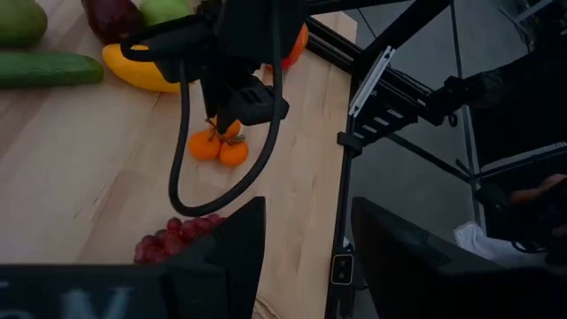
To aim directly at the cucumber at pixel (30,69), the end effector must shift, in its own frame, up.
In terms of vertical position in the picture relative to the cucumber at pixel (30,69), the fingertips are further down.
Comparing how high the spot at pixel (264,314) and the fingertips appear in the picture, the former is lower.
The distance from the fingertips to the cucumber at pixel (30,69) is 39.4 centimetres.
